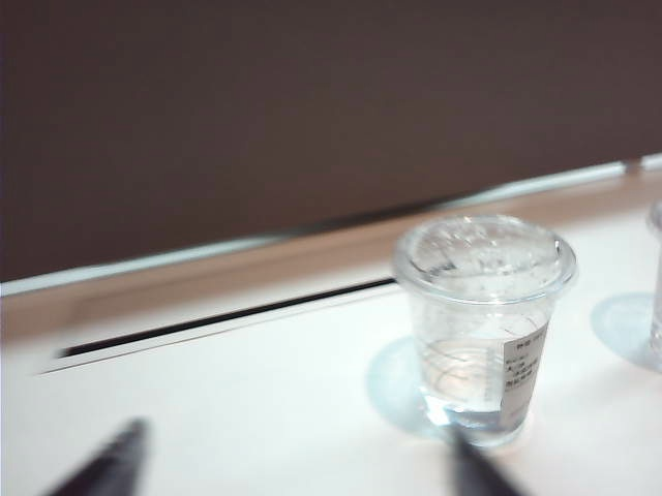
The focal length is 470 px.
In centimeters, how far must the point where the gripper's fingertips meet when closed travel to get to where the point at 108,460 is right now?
3.4

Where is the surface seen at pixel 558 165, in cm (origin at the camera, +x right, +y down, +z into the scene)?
(27.9, -10.7, 60.4)

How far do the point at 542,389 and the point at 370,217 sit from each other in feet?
1.04

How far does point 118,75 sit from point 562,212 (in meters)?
0.51

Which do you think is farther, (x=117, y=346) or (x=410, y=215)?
(x=410, y=215)

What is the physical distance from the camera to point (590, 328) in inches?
14.94

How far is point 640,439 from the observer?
28.6cm

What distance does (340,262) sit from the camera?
0.52 meters

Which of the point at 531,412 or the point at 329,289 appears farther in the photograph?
the point at 329,289

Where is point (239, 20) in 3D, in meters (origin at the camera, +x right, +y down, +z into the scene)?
(-0.094, -0.215, 0.442)

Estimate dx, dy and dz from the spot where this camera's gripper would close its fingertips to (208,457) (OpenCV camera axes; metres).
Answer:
(-0.078, 0.100, 0.217)

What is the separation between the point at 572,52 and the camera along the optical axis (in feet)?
1.74

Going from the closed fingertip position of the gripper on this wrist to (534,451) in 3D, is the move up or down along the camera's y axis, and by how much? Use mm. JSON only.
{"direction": "down", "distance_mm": 85}

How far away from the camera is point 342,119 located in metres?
0.51

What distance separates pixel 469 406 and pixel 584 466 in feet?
0.25

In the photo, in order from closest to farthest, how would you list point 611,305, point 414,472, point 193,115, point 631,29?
point 414,472, point 611,305, point 193,115, point 631,29

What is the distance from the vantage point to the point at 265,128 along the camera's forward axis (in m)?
0.50

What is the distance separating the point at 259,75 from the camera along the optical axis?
470 mm

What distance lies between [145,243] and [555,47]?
1.669 feet

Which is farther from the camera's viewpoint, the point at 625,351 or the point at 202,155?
the point at 202,155

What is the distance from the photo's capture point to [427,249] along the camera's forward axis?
0.28 metres

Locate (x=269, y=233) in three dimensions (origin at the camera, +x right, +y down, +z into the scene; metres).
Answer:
(-0.086, -0.020, 0.569)

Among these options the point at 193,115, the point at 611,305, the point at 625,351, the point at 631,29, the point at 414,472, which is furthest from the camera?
the point at 631,29

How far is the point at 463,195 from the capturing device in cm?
60.1

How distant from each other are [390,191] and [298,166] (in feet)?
0.39

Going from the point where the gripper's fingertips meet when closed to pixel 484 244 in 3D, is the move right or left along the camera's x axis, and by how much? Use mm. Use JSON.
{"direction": "right", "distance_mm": 93}

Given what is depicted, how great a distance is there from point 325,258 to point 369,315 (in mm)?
124
